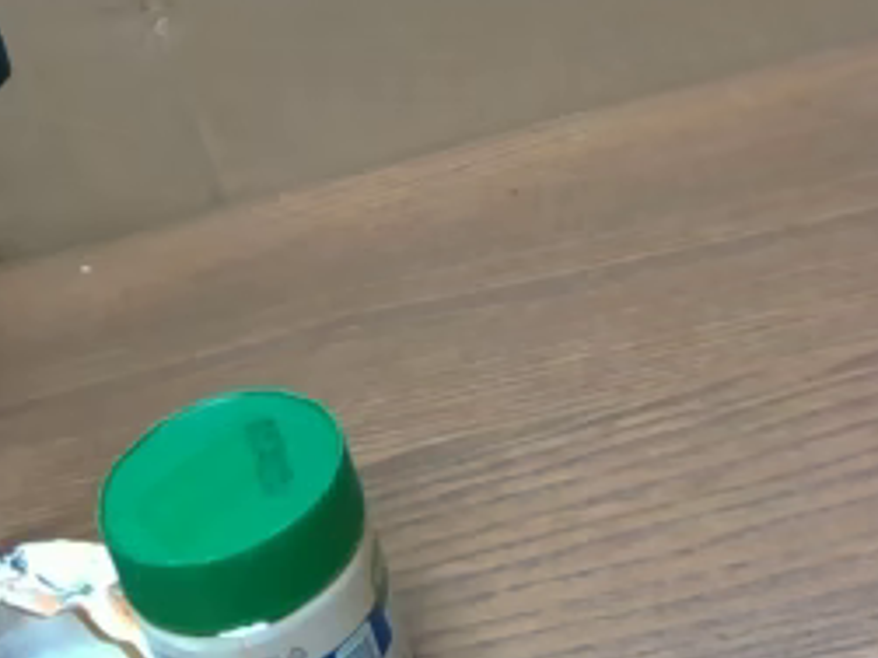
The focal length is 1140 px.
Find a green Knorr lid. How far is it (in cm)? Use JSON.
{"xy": [236, 491], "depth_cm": 28.4}
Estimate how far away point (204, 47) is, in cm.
62.7
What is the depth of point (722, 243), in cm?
47.2
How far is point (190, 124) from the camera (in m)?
0.647
